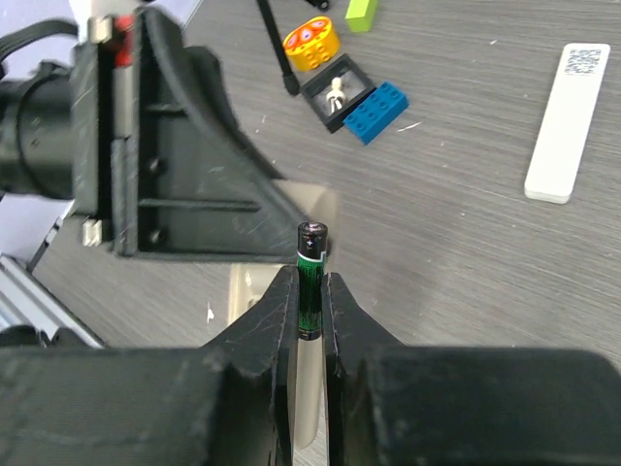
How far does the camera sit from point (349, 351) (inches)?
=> 3.1
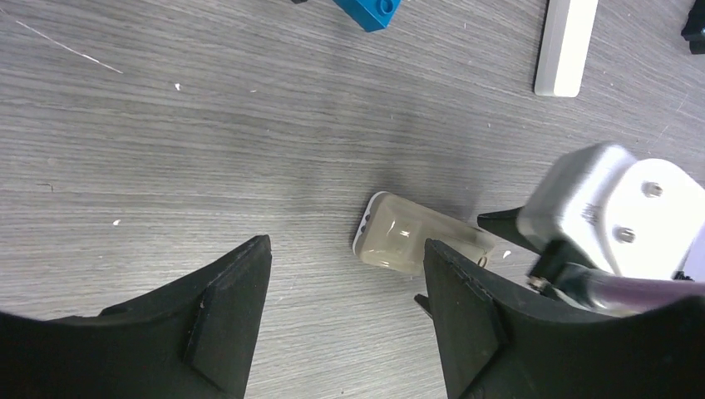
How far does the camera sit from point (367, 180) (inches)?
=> 9.5
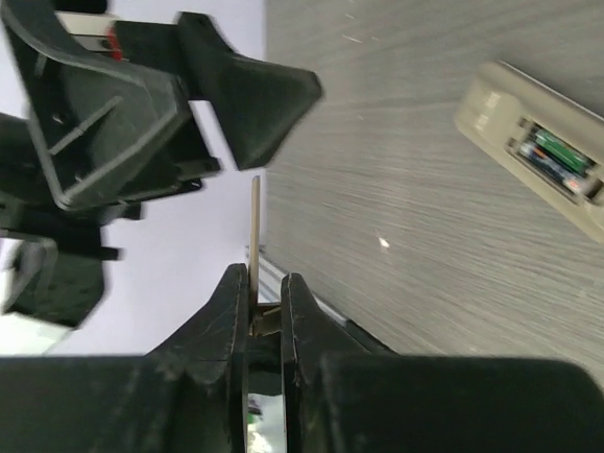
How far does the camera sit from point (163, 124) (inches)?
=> 6.1
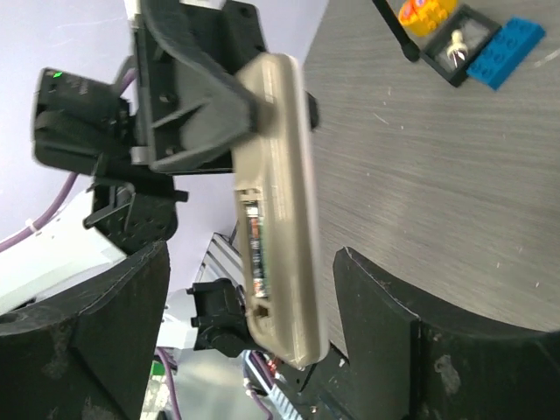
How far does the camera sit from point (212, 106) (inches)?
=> 6.5
